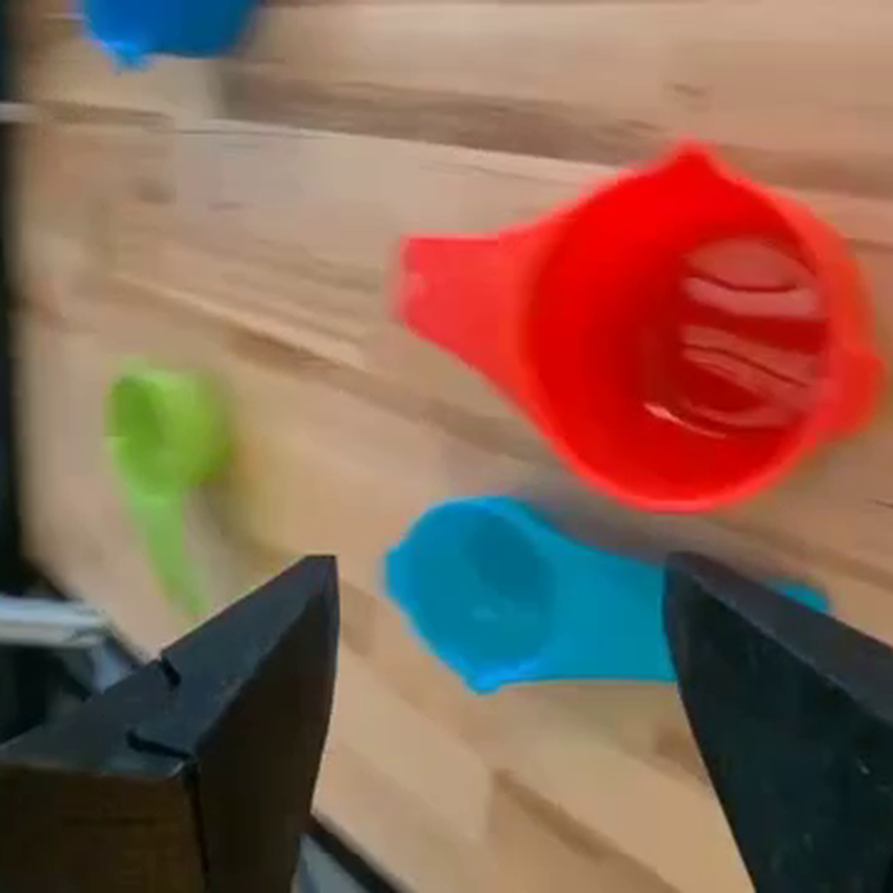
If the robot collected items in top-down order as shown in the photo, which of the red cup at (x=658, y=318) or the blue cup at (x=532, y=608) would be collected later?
the blue cup
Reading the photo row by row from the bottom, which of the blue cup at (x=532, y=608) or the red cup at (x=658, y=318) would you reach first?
the blue cup
